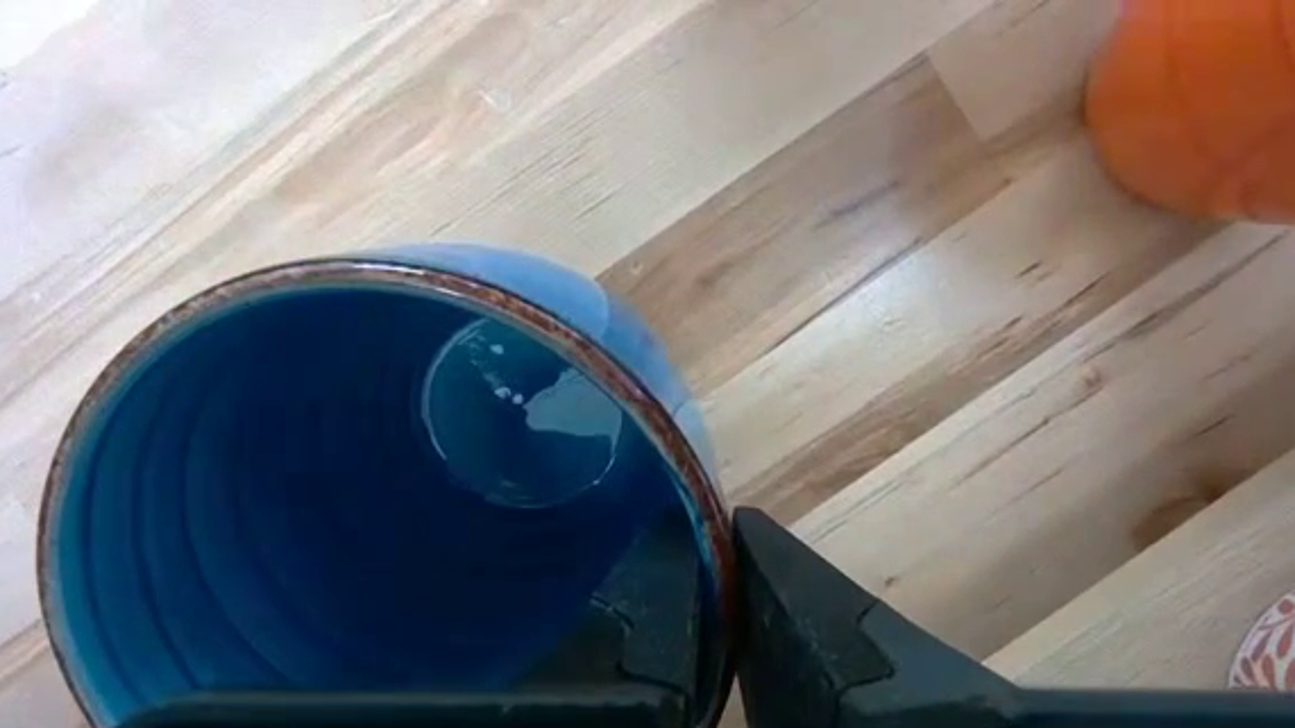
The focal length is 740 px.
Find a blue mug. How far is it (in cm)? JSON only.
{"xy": [384, 443], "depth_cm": 15.6}
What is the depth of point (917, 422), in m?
0.207
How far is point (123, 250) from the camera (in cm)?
19.9
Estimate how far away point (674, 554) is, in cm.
8.6
